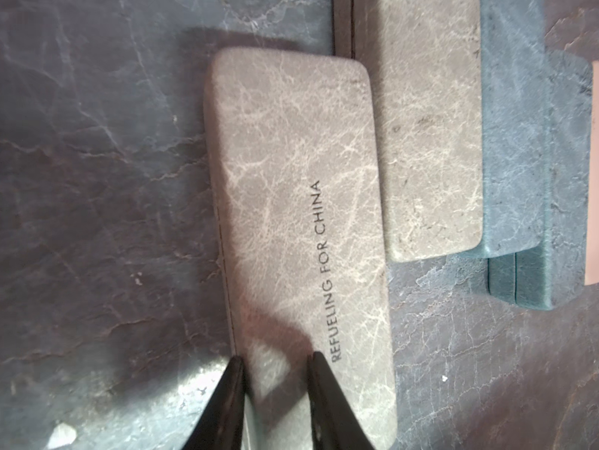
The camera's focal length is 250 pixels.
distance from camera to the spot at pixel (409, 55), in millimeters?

Around 114 millimeters

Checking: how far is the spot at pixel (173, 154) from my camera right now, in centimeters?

Around 10.1 centimeters

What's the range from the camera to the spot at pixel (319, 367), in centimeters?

Around 8.6 centimeters

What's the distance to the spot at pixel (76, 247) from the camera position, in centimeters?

Around 8.7 centimeters

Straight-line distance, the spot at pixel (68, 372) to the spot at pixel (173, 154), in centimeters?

Around 8.8 centimeters

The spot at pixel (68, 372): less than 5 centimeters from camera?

No

